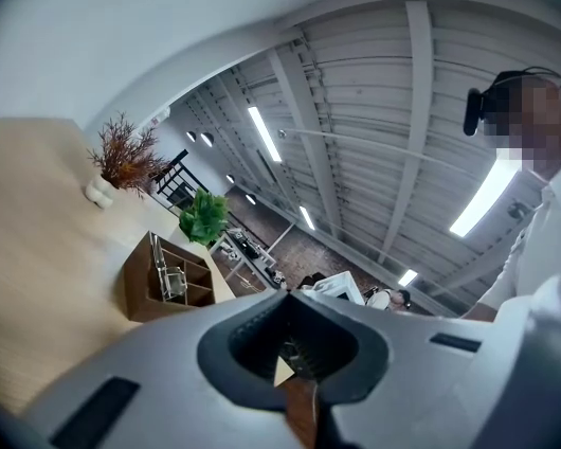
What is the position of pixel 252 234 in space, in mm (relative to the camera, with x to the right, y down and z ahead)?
(-811, 295, 4603)

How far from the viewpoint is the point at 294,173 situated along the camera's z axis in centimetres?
399.0

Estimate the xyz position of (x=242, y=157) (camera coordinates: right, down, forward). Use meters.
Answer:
(-1.128, -1.969, 4.419)

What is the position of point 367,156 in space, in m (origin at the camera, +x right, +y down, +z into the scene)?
(1.327, -1.031, 2.096)

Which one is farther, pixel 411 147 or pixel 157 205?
pixel 411 147

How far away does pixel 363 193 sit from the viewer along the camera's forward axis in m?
2.853

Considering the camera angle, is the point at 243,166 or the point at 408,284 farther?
the point at 243,166

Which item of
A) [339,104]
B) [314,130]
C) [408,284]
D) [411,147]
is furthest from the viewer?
[408,284]

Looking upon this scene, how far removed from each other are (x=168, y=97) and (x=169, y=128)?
4243 mm

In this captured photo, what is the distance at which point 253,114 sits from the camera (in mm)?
2219

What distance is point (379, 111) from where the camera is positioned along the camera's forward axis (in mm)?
1408

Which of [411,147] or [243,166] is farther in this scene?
[243,166]

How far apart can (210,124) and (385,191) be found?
207.95 inches

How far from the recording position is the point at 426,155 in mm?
1366

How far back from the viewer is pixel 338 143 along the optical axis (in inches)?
91.08

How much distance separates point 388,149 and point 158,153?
5728 mm

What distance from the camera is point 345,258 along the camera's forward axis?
14.725 ft

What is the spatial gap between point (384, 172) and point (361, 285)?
3.344m

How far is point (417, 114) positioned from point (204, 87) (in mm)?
5048

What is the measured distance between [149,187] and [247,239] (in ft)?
8.774

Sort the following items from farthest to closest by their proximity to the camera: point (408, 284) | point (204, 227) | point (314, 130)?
point (408, 284), point (314, 130), point (204, 227)

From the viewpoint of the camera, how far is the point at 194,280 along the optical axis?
0.415 meters

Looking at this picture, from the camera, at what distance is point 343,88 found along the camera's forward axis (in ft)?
4.815
